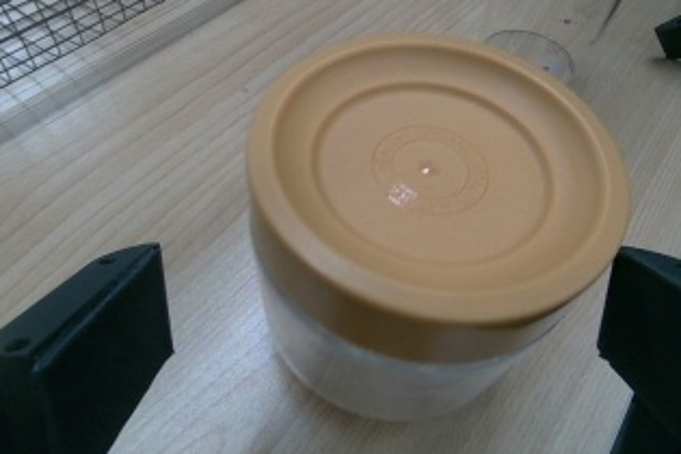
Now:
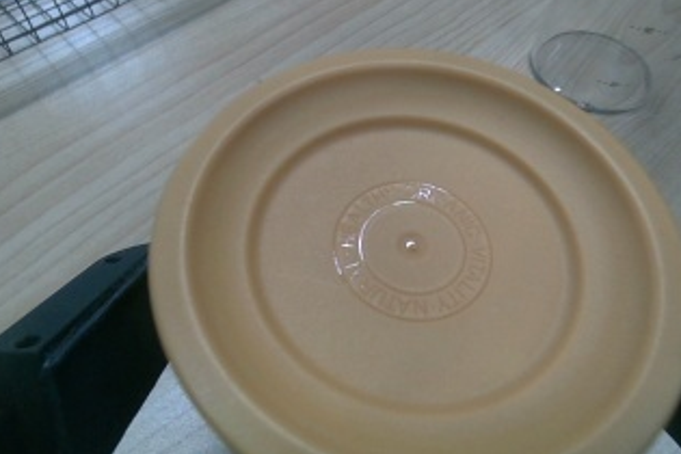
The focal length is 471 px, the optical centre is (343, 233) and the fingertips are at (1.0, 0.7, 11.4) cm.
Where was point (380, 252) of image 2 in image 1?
[408, 175]
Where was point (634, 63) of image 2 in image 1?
[558, 53]
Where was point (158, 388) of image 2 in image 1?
[197, 355]
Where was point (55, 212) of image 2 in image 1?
[77, 217]
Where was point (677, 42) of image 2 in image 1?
[589, 33]
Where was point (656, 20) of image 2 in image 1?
[571, 15]
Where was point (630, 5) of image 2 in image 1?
[548, 6]
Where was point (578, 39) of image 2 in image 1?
[511, 37]
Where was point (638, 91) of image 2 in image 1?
[566, 74]
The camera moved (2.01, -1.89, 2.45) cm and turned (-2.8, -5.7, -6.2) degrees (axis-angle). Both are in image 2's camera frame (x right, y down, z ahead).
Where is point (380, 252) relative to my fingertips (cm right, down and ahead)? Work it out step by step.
In image 1: (408, 175)
Lens distortion: small
Corrected for the turn = (408, 175) rotated by (2.8, 5.7, 6.2) degrees = (464, 160)
Shift in y = 160 − 252 = -92 px
Pixels from centre = 160 − 233 = -73 px
Depth = (focal length × move down − pixels from centre × move ahead) ÷ shift = (471 × (-1.89) − (-73) × 2.45) ÷ (-92) = (-890.19 − (-178.85)) ÷ (-92) = -711.34 ÷ (-92) = 7.7 cm
Right of the camera = (x − centre x) × depth ÷ focal length = (380 − 343) × 7.7 ÷ 471 = 0.6 cm
Down from the camera = (y − centre y) × depth ÷ focal length = (252 − 233) × 7.7 ÷ 471 = 0.3 cm
From the fingertips = (right, down, depth) − fingertips = (0.6, 0.3, 7.7) − (1.0, 0.7, 11.4) = (-0.4, -0.4, -3.7) cm
Between the fingers? maybe
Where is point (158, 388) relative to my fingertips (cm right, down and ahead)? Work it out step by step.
In image 1: (197, 355)
Lens distortion: small
Corrected for the turn = (197, 355) rotated by (2.8, 5.7, 6.2) degrees = (238, 315)
Shift in x = 238 − 158 = 80 px
Pixels from centre = 238 − 343 = -105 px
Depth = (focal length × move right − pixels from centre × move ahead) ÷ shift = (471 × 2.01 − (-105) × 2.45) ÷ 80 = (946.71 − (-257.25)) ÷ 80 = 1203.96 ÷ 80 = 15.0 cm
Right of the camera = (x − centre x) × depth ÷ focal length = (158 − 343) × 15.0 ÷ 471 = -5.9 cm
Down from the camera = (y − centre y) × depth ÷ focal length = (388 − 233) × 15.0 ÷ 471 = 4.9 cm
From the fingertips = (right, down, depth) − fingertips = (-5.9, 4.9, 15.0) − (1.0, 0.7, 11.4) = (-6.9, 4.2, 3.6) cm
Between the fingers? no
